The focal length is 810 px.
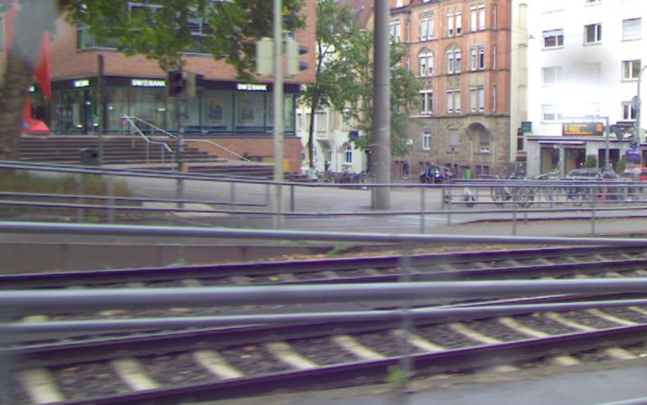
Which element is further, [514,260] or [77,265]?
[514,260]

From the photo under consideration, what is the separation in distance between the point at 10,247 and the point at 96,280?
5.10ft

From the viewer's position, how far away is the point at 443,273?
10.3 meters

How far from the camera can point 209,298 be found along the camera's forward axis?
8.60 metres

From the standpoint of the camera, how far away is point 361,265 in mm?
11274

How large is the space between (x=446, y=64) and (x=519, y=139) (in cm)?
1021

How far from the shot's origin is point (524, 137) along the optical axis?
63782 mm

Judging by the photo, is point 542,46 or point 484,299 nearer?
point 484,299

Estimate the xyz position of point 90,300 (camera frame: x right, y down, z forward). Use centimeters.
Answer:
(-226, 92, 838)

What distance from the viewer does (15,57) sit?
1738cm

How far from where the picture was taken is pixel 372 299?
8.73 m

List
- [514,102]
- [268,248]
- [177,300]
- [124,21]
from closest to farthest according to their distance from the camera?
[177,300] → [268,248] → [124,21] → [514,102]

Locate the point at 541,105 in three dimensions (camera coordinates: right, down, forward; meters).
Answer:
(17.19, -7.30, 62.32)

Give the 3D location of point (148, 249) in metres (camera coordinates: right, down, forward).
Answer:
(-2.29, 0.59, 11.24)

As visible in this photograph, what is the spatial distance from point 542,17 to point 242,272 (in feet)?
184

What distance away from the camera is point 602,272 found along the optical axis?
10.8 meters

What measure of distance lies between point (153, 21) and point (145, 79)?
64.2 ft

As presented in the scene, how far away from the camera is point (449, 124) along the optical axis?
7303 cm

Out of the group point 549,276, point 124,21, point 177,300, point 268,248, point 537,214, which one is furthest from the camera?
point 124,21

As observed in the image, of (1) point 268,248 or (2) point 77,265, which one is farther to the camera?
(1) point 268,248

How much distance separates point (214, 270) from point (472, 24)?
60767mm

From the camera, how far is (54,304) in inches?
325

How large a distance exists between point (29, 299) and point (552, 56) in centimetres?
5751
